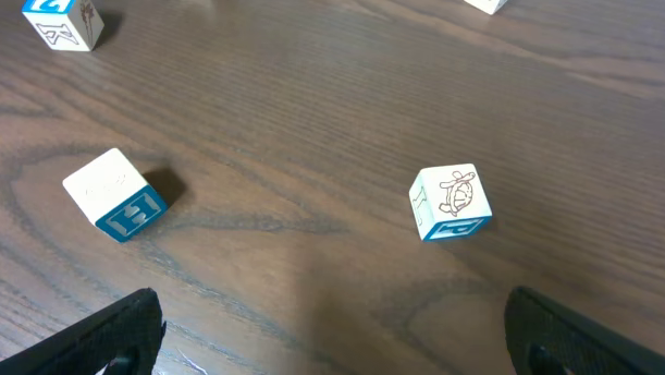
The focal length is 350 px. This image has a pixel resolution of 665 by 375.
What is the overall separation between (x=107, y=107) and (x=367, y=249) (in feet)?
0.621

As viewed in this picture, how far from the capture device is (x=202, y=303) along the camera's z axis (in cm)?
17.5

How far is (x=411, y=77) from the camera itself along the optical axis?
251 mm

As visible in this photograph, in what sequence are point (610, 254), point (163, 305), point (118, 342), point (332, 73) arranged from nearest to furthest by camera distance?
point (118, 342)
point (163, 305)
point (610, 254)
point (332, 73)

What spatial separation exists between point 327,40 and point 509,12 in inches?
6.18

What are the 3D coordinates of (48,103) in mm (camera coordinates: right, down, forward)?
(-185, -55, 225)

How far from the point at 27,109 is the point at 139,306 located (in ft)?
0.701

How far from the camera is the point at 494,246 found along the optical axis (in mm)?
196

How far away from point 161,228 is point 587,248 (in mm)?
237

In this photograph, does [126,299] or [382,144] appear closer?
[126,299]

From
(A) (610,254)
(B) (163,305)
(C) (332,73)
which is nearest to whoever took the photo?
(B) (163,305)

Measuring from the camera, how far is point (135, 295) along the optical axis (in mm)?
89

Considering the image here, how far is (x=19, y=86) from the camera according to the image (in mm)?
230

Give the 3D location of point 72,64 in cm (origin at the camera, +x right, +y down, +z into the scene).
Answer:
(-18.1, -8.5, 24.1)

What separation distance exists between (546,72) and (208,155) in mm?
247

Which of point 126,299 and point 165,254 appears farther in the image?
point 165,254

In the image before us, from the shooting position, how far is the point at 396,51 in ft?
0.861

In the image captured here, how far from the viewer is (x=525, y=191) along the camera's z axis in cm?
21.3

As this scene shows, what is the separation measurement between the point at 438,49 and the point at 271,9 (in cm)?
13.4

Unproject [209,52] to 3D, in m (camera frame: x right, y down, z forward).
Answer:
(-0.089, -0.097, 0.252)

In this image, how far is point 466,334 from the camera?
17.5 cm

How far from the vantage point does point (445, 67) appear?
0.258 meters
